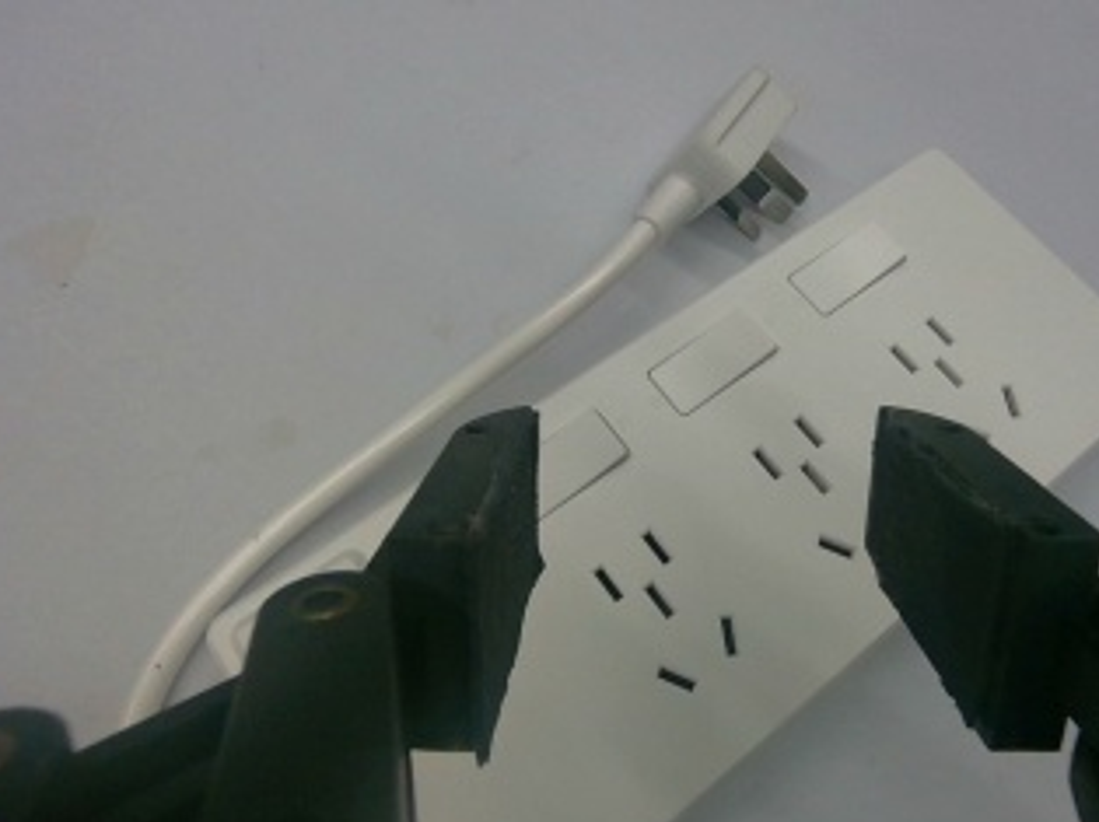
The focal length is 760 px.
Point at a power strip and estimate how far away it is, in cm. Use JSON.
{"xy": [705, 606], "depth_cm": 15.8}
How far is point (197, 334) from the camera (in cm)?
20.0
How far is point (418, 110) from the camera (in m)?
0.233
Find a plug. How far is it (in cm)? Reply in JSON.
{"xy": [726, 173], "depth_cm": 19.2}
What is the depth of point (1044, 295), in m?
0.191
